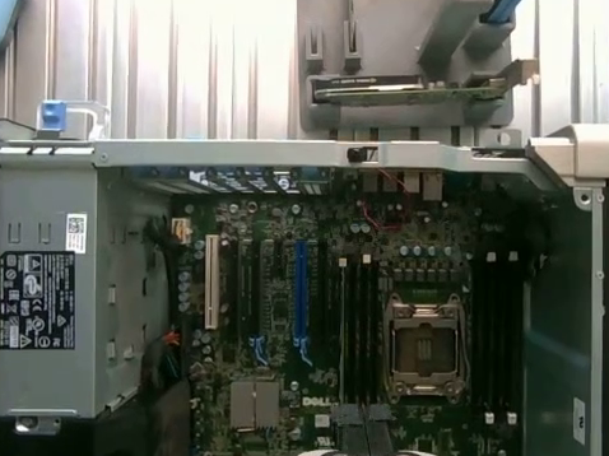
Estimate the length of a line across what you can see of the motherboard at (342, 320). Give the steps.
Physical size ≈ 32.0 cm
Edges: (179, 324), (523, 317)
Size in the image = √((523 - 179)² + (324 - 317)²) = 344 px
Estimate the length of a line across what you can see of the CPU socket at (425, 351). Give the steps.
Physical size ≈ 8.4 cm
Edges: (425, 305), (425, 395)
Size in the image = 395 - 305 = 90 px
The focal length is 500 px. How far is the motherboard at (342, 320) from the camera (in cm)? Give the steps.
Depth = focal length × physical size / size in the image = 500 × 32.0 / 344 = 46.5 cm
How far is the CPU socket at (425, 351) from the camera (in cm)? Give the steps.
Depth = focal length × physical size / size in the image = 500 × 8.4 / 90 = 46.7 cm
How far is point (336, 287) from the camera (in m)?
0.471
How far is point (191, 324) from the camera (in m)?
0.467
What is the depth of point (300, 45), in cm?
48.3
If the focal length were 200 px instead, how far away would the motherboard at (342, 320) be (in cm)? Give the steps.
Depth = focal length × physical size / size in the image = 200 × 32.0 / 344 = 18.6 cm
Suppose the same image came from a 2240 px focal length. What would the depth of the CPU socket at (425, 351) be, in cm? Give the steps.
Depth = focal length × physical size / size in the image = 2240 × 8.4 / 90 = 209.1 cm
